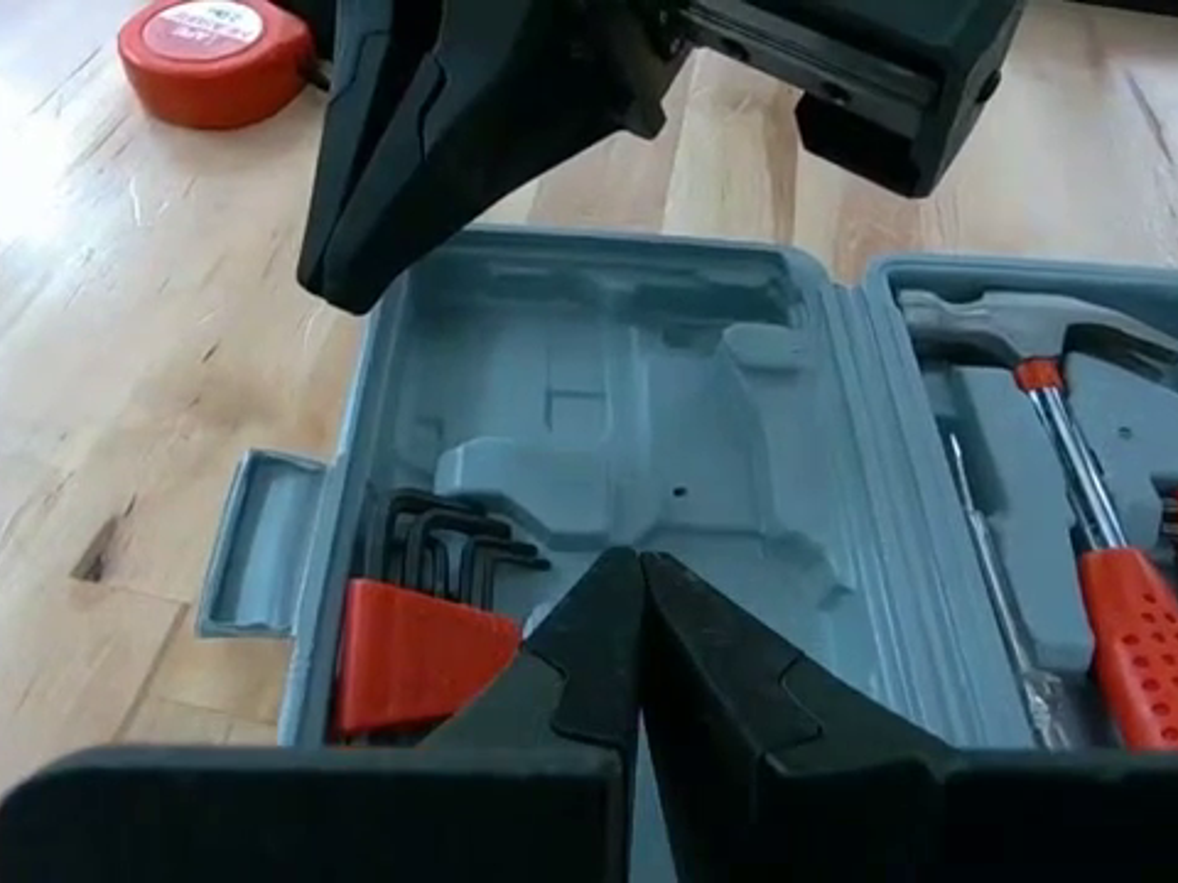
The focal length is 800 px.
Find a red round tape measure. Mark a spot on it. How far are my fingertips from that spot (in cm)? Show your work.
Where the fingertips would meet: at (632, 587), depth: about 11.0 cm
Red round tape measure: at (217, 52), depth: about 27.8 cm
Ahead = object depth - fingertip depth = 27.8 - 11.0 = 16.8 cm
Right of the fingertips: about -13.1 cm
Down from the fingertips: about -15.9 cm
Straight-line distance = sqrt(ahead^2 + right^2 + down^2) = sqrt(16.8^2 + (-13.1)^2 + (-15.9)^2) = 26.6 cm
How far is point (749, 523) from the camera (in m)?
0.194
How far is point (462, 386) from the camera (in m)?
0.217
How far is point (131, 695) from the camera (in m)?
0.171
